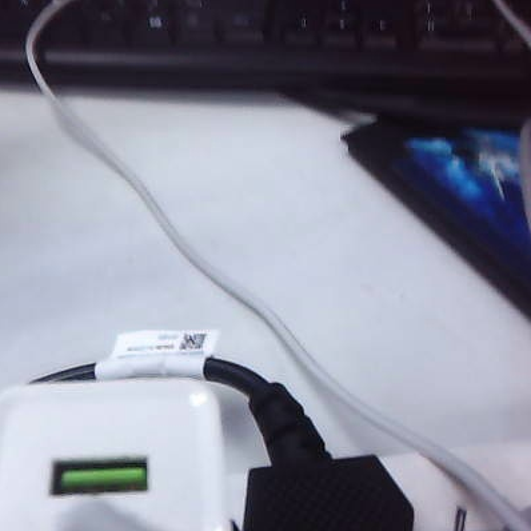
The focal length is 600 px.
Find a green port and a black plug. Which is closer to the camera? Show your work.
Green port: at (122, 474), depth: about 7.9 cm
Black plug: at (330, 523), depth: about 12.4 cm
Compare the depths: 7.9 < 12.4
Answer: green port
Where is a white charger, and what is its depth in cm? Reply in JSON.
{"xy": [136, 444], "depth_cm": 8.2}
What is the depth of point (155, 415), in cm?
8.5
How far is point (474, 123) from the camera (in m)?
0.29
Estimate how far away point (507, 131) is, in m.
0.28
